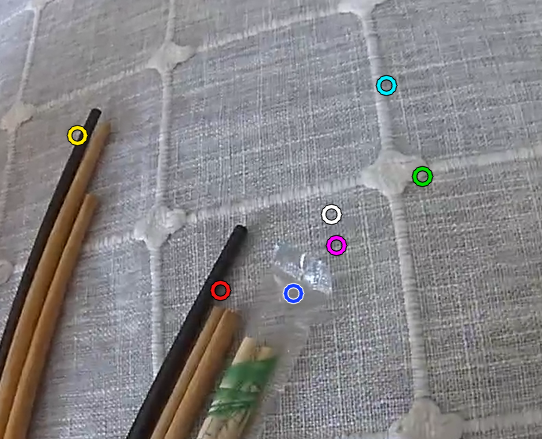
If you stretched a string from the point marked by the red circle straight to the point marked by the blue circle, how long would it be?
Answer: 0.02 m
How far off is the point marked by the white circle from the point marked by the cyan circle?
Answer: 0.05 m
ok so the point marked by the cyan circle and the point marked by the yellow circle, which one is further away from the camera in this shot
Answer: The point marked by the yellow circle
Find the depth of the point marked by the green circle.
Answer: 0.15 m
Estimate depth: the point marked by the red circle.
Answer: 0.16 m
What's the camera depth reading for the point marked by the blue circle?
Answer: 0.15 m
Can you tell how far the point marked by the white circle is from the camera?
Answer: 0.16 m
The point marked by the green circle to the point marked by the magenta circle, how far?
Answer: 0.03 m
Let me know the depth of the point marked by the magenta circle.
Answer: 0.16 m
